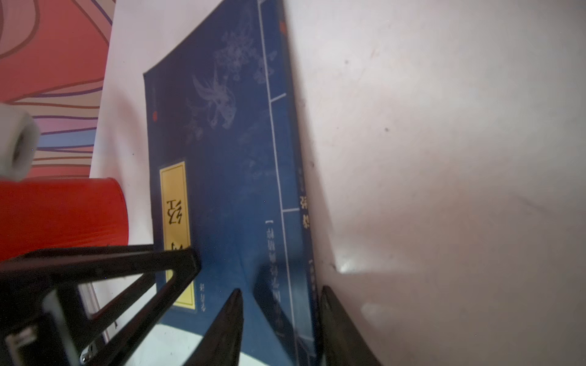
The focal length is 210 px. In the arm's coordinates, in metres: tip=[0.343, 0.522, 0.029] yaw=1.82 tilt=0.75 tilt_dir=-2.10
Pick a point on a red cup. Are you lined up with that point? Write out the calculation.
Red cup: at (63, 215)
Going straight down, the gripper lands at: (290, 296)
Error right in the image ≈ -0.224 m
Error up in the image ≈ 0.025 m
Image right, in the arm's axes = (cos(yaw), sin(yaw)) = (cos(1.82), sin(1.82)) = (-0.247, 0.969)
Image up, in the arm's axes = (-sin(yaw), cos(yaw)) = (-0.969, -0.247)
Move = error right × image right + error up × image up = -0.224 × (-0.247, 0.969) + 0.025 × (-0.969, -0.247) = (0.031, -0.223) m
New position = tip + move = (0.343, 0.522) + (0.031, -0.223) = (0.374, 0.299) m
Distance to move = √(0.031² + (-0.223)²) = 0.225 m
Lined up (within 0.02 m)? 0.225 ≥ 0.02, so no
